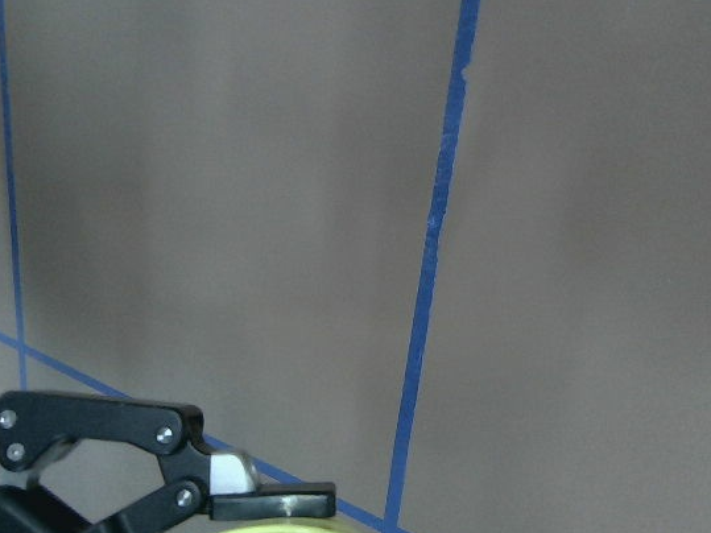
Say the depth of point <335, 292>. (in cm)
Around 38.2 centimetres.
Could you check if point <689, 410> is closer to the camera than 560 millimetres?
yes
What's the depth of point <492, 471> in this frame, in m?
Point <492, 471> sits about 0.356 metres away.
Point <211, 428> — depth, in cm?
Depth: 47.1 centimetres.
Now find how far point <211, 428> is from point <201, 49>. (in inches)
Just about 10.9 inches.
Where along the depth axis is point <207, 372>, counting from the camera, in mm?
Approximately 458 millimetres.
